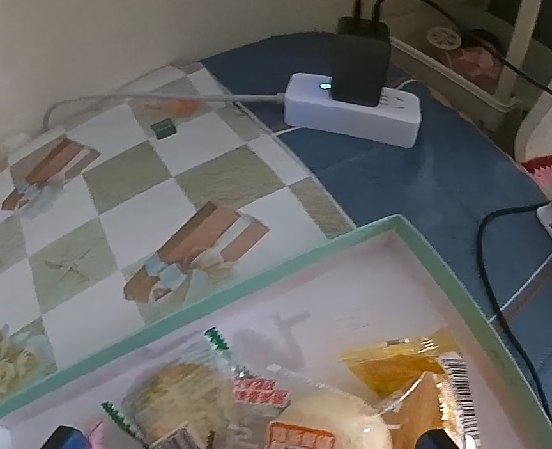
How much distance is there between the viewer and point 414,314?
0.230m

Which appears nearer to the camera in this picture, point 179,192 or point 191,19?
point 179,192

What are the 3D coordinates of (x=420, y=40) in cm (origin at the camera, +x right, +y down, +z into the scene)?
(21.5, -28.6, 52.2)

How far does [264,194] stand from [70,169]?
18.4 cm

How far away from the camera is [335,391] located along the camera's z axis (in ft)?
0.508

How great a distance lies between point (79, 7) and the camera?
31.4cm

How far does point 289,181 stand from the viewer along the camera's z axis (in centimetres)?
29.9

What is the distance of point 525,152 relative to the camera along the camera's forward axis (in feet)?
1.054

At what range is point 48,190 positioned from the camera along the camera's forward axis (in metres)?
0.312

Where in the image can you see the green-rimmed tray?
(483,311)

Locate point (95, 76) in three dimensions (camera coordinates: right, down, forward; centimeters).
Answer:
(-18.6, -16.9, 37.2)

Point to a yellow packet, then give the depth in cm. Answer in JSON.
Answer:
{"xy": [420, 375], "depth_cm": 16.4}

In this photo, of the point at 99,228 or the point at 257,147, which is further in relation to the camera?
the point at 257,147

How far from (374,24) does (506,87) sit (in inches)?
7.84

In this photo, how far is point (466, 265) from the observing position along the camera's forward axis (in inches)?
10.06

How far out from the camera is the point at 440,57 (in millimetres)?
510

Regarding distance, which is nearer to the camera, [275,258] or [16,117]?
[275,258]

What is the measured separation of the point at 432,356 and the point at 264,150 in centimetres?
21.0
